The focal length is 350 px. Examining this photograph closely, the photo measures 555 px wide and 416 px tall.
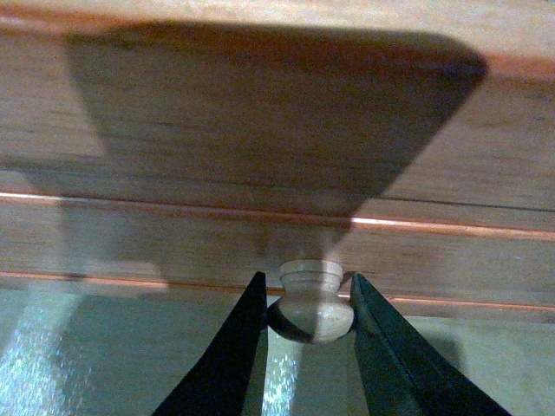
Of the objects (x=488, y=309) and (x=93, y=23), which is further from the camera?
(x=488, y=309)

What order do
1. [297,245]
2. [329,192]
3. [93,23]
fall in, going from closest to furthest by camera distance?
[93,23], [329,192], [297,245]

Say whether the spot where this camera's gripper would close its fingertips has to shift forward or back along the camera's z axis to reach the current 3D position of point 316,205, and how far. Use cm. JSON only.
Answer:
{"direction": "back", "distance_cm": 2.9}

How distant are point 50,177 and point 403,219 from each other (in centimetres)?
7.4

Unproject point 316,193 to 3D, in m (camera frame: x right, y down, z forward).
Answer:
(0.008, -0.004, 0.068)

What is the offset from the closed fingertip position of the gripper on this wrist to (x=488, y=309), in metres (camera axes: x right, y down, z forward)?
(0.081, 0.020, 0.043)

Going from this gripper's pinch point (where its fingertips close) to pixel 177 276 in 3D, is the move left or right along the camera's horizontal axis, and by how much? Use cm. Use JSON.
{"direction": "left", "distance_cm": 4.4}

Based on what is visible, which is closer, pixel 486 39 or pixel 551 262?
pixel 486 39

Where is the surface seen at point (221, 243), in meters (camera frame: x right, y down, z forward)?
(-0.014, 0.008, 0.090)

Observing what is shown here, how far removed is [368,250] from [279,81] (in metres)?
0.055

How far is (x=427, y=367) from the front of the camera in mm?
65

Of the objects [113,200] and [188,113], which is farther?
[113,200]

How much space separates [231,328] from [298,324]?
0.79 inches

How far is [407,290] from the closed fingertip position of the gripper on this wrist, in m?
0.041

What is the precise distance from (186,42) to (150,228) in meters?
0.050

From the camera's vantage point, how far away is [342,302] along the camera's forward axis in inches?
3.48

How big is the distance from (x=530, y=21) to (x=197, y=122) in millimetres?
48

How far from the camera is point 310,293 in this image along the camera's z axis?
89 millimetres

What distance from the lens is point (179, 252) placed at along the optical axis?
0.319 ft

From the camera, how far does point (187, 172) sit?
63 millimetres

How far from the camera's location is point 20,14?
42mm

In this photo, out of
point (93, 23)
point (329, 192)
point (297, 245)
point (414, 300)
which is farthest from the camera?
point (414, 300)

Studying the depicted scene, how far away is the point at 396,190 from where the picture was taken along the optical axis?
2.60 inches

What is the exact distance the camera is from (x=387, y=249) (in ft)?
0.291

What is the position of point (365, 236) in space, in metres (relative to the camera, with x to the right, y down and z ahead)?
(0.021, 0.006, 0.083)

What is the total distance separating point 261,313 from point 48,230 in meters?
0.059

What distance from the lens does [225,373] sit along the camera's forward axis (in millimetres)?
64
